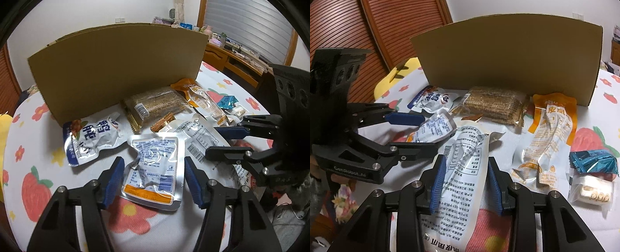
- the long white pouch at [465, 176] z-depth: 11 cm.
- camera-to-orange-and-white pack at [551, 132] distance: 12 cm.
- farther from lens, pixel [529, 42] or pixel [499, 227]: Pixel [529, 42].
- depth reading for pixel [563, 107]: 13 cm.
- viewer distance to pixel [437, 123]: 16 cm.
- depth of pixel [468, 53]: 18 cm.
- estimated depth of pixel [454, 188]: 10 cm.
- pixel [553, 102] z-depth: 14 cm.
